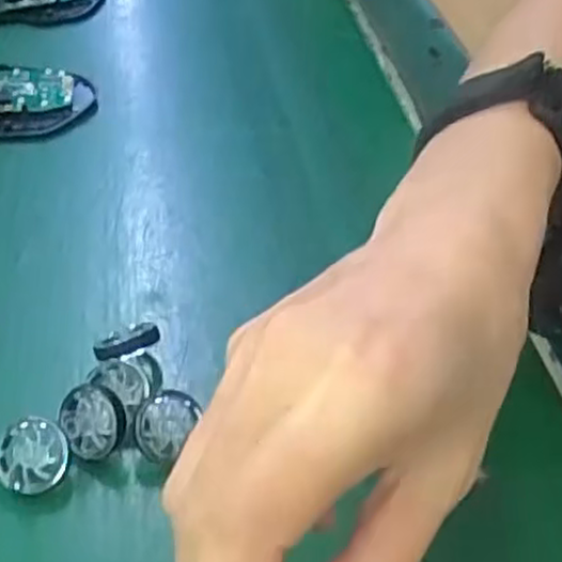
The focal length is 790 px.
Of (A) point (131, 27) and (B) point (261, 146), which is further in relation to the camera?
(A) point (131, 27)

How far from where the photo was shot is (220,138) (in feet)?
1.47

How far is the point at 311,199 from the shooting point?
0.41m

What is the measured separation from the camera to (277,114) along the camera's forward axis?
18.45 inches

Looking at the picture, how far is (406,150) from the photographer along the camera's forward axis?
43.8 cm

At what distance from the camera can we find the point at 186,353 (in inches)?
12.77

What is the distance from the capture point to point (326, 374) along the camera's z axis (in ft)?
0.56

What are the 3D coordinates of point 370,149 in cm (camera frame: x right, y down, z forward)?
(4.8, -7.2, 44.0)

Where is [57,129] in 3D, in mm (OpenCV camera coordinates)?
(-128, -86, 444)

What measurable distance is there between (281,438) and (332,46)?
432mm

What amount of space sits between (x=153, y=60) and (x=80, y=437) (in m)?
0.31

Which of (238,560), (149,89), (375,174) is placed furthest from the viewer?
(149,89)

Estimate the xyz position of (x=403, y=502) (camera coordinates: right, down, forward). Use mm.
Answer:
(29, 54, 194)

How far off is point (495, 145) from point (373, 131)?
7.91 inches

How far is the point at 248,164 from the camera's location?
42.9cm

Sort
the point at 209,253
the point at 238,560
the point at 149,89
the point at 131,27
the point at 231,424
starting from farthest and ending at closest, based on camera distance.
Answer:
the point at 131,27 → the point at 149,89 → the point at 209,253 → the point at 231,424 → the point at 238,560

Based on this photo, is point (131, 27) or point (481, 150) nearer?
point (481, 150)

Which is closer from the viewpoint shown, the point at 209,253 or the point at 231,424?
the point at 231,424

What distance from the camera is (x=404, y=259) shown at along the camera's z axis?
0.702 feet

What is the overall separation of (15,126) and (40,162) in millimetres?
38

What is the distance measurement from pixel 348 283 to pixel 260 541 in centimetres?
7.0

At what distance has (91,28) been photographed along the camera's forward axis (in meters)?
0.55

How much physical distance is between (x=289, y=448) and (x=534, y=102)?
16.4 centimetres
